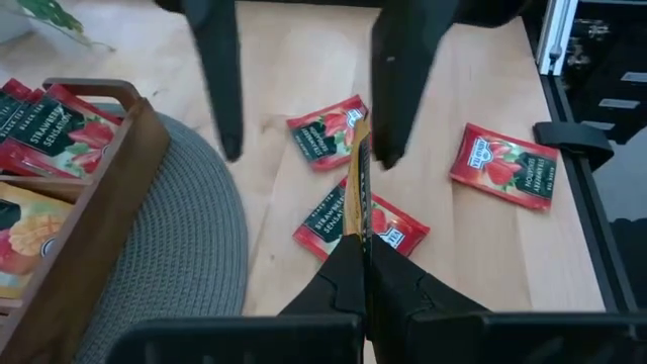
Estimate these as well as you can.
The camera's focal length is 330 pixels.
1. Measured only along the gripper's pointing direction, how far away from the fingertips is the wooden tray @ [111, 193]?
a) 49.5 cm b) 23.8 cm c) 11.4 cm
c
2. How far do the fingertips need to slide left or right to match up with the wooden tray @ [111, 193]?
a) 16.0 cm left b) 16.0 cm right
a
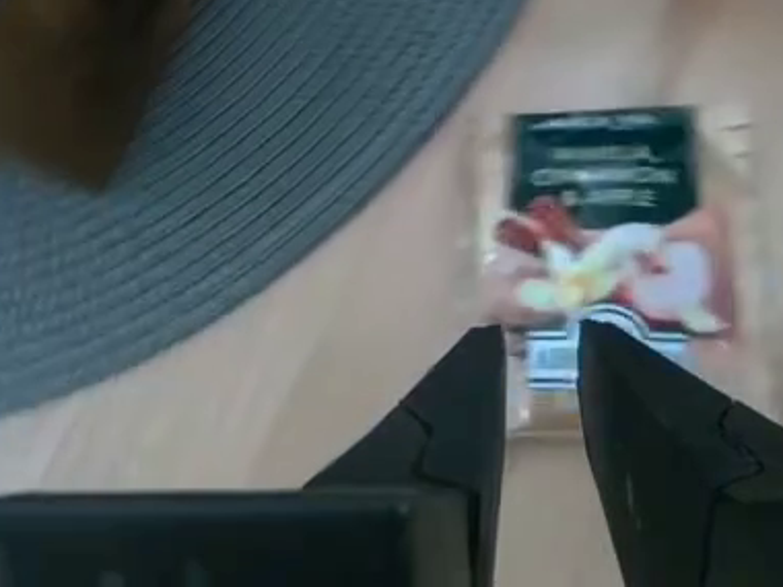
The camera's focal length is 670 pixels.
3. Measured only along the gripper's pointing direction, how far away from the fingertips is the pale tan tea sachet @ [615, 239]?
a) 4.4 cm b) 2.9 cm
a
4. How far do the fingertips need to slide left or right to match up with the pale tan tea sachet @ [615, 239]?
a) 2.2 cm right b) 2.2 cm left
a
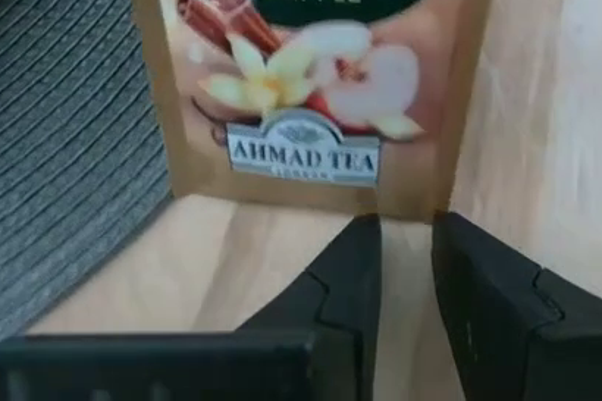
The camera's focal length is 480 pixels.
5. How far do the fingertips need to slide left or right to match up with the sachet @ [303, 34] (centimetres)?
1.9 cm left
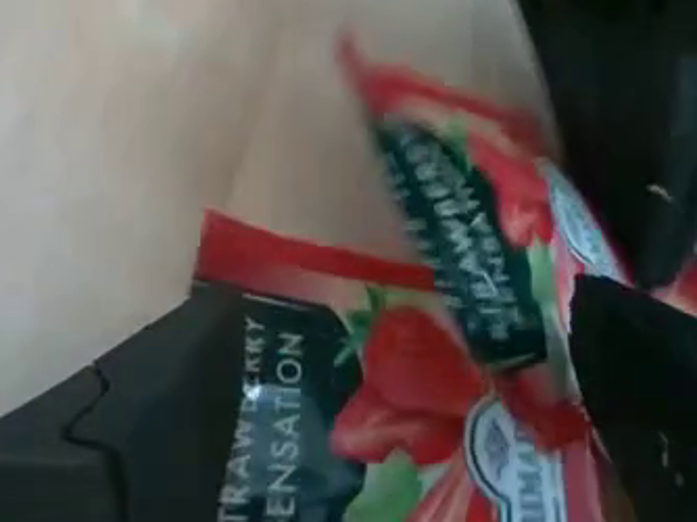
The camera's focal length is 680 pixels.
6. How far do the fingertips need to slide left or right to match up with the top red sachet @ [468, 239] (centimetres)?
1.2 cm right
